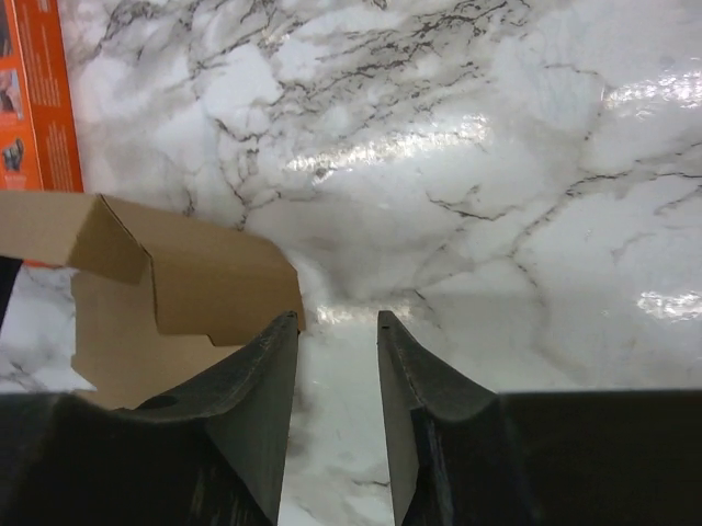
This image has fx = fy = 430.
If the camera had to face the partly brown cardboard box at <173, 289> squarely, which way would it rotate, left or right? Answer in JSON.
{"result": "left"}

To push the partly brown cardboard box at <173, 289> off the farther of the photo's left and right edges, which side of it do I poke, right or left? Answer in JSON.
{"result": "left"}

